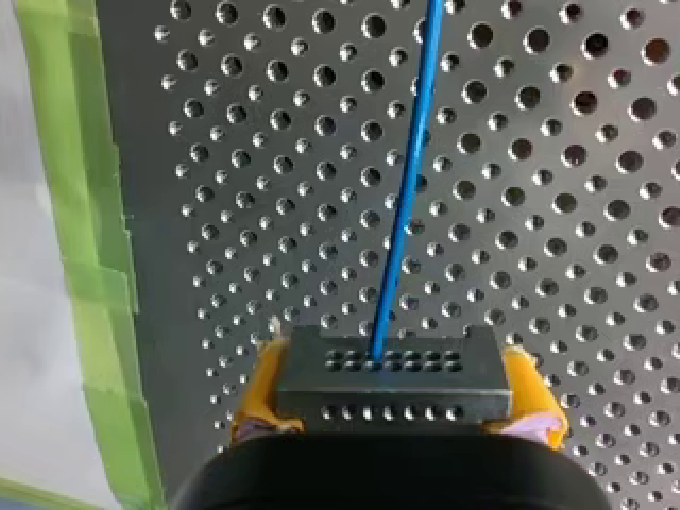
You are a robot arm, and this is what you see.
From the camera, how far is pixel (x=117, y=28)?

277 millimeters.

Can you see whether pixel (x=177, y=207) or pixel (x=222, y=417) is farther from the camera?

Pixel (x=222, y=417).

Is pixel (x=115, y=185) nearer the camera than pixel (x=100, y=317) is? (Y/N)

Y.

